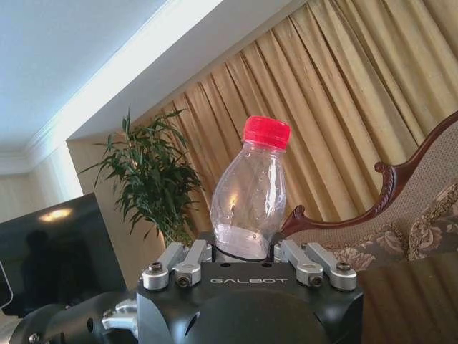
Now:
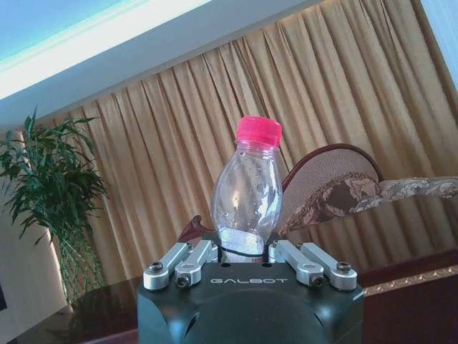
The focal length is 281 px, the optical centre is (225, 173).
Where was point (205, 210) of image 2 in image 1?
[308, 199]
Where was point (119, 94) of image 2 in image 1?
[205, 82]
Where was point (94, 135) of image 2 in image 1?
[186, 126]
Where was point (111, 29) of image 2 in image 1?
[186, 11]
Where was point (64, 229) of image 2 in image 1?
[166, 224]
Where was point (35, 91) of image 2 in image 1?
[128, 93]
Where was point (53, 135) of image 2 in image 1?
[147, 133]
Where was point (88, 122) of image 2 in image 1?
[179, 115]
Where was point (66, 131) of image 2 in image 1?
[159, 127]
